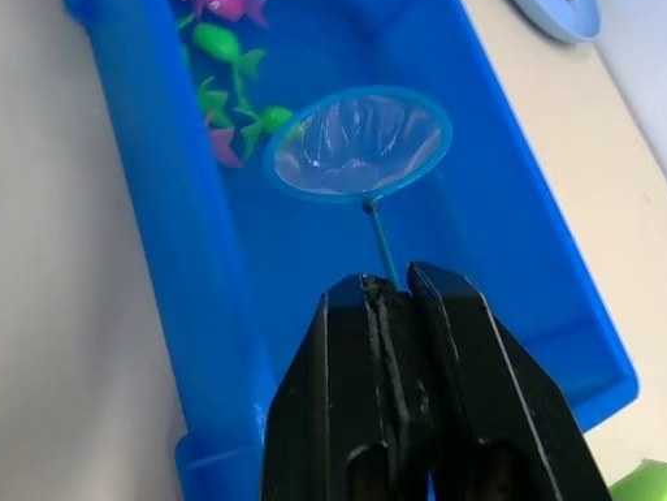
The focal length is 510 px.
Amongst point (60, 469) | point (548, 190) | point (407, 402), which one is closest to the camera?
point (407, 402)

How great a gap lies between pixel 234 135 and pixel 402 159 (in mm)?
90

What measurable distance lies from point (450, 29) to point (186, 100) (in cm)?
17.5

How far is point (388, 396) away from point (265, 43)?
0.264 m

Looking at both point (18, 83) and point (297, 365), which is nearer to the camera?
point (297, 365)

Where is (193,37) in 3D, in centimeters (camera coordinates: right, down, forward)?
(-7.1, -10.7, 25.8)

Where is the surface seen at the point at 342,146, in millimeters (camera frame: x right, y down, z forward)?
(4, -43, 213)

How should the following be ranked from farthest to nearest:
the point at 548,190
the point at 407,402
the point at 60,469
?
the point at 548,190
the point at 60,469
the point at 407,402

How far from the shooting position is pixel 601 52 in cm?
64.2

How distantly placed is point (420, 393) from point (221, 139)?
0.670ft

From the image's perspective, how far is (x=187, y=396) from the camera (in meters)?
0.198

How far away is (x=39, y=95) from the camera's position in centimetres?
23.0

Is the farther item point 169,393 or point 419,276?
point 169,393

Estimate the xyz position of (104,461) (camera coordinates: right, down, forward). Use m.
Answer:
(-0.087, 0.080, 0.189)

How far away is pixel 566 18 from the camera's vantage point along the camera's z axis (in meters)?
0.584

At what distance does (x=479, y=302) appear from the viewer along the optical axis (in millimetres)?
72

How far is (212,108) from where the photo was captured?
0.811 ft

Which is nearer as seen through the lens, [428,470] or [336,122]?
[428,470]

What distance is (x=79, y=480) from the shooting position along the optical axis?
18.2cm

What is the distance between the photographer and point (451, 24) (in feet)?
0.946

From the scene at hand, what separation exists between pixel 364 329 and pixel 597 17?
68.8cm

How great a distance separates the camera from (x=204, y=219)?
16.9 centimetres

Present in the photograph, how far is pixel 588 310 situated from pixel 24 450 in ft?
0.841
